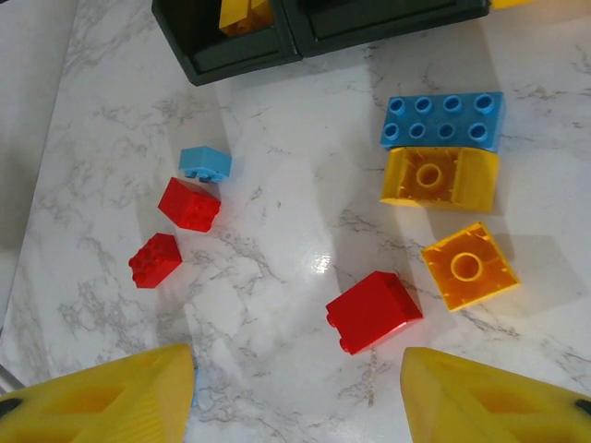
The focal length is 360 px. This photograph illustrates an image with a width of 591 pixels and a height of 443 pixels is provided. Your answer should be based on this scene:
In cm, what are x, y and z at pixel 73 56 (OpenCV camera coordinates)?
(-35.0, -26.5, 56.7)

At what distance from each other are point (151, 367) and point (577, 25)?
25.3cm

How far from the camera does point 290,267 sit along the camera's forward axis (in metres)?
0.270

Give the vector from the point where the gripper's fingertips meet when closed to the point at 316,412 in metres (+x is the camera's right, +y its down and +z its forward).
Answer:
(0.013, 0.088, 0.146)

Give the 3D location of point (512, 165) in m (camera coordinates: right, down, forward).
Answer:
(0.119, -0.032, 0.198)

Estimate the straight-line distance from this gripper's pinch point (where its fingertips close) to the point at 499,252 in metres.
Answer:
0.112

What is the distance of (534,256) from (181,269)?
0.277 metres

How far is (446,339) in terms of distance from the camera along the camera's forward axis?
20.2cm

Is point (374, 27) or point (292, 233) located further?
point (292, 233)

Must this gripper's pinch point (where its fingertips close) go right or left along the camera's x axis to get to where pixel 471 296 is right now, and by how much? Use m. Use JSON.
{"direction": "right", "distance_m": 0.078}

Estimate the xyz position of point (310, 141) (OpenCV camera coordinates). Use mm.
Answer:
(12, -63, 278)

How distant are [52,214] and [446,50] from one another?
21.17 inches

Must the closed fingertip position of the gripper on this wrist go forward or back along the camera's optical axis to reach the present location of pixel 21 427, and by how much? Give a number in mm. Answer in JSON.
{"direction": "back", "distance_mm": 36}

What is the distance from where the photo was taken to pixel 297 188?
27.8 centimetres

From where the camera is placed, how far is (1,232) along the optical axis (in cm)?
59.4

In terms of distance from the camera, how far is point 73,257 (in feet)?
1.512

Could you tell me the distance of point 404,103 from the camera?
0.706 feet

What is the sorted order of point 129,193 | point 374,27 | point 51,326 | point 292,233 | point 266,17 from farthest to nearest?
1. point 51,326
2. point 129,193
3. point 266,17
4. point 292,233
5. point 374,27

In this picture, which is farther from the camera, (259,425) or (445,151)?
(259,425)

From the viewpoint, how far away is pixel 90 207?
0.457 meters

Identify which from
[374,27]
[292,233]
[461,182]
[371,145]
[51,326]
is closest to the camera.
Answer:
[461,182]

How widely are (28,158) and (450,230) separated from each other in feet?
2.270

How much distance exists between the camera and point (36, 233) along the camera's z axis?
21.09 inches

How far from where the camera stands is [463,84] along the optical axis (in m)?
0.220

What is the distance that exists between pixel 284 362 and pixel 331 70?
220mm

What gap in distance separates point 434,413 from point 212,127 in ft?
1.055

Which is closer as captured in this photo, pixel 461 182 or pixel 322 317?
pixel 461 182
